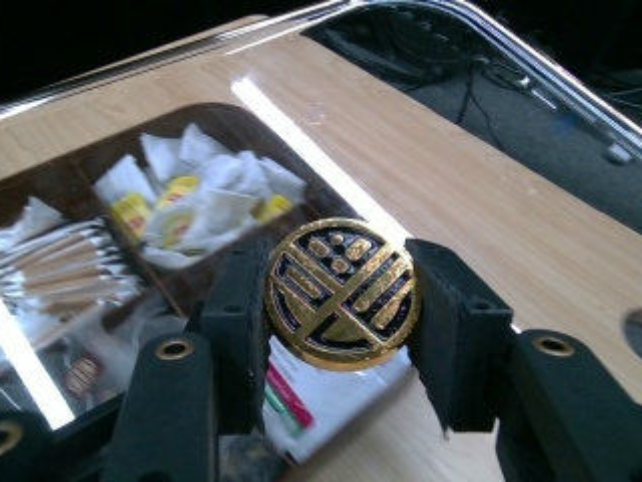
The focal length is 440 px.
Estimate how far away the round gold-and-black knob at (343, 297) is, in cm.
9.3
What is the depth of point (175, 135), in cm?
33.9
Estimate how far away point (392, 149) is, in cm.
41.2
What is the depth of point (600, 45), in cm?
154.8
